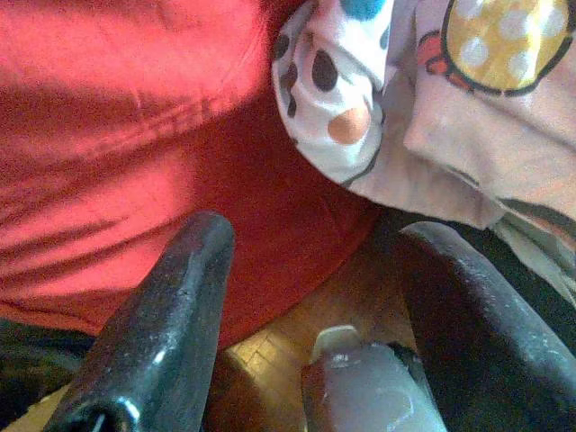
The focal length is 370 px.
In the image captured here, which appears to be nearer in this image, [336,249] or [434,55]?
[434,55]

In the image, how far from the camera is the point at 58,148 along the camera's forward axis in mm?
133

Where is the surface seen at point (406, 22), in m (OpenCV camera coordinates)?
(0.075, -0.121, 0.224)

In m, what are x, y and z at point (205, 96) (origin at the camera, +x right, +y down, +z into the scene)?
(-0.040, -0.058, 0.176)

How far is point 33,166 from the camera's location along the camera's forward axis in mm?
133

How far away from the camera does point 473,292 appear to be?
0.067m

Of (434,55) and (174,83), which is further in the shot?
(434,55)

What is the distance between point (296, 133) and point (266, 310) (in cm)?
33.8

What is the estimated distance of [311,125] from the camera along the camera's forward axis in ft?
0.711

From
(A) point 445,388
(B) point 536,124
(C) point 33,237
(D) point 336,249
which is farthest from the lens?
(D) point 336,249

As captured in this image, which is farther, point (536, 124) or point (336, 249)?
point (336, 249)

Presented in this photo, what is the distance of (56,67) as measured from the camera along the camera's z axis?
0.357ft

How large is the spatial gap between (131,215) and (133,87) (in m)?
0.097

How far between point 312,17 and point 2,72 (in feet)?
0.517

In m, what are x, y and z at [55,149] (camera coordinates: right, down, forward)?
(-0.086, -0.024, 0.133)

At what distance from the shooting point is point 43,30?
0.329 ft

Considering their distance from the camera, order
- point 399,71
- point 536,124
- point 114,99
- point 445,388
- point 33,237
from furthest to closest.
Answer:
1. point 399,71
2. point 536,124
3. point 33,237
4. point 114,99
5. point 445,388

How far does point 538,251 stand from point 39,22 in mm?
341

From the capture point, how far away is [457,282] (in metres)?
0.071

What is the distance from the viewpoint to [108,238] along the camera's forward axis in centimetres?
21.3

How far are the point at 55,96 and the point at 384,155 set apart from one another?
7.73 inches

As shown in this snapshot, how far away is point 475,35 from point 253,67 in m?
0.123

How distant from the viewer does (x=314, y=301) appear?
1.938 feet
